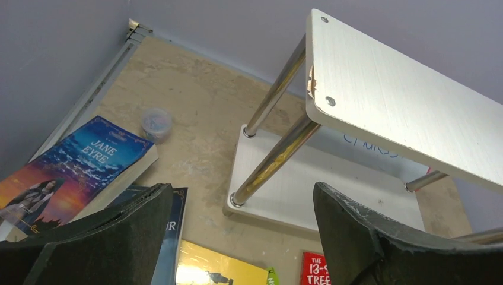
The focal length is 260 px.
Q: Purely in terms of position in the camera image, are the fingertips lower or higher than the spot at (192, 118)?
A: Lower
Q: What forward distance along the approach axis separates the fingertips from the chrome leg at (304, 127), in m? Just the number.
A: 0.12
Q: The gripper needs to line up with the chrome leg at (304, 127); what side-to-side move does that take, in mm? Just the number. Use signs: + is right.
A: 61
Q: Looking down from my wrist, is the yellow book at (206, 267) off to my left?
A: Yes
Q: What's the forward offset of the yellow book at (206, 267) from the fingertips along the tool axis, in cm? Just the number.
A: 5
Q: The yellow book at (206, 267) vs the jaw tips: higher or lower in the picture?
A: Lower
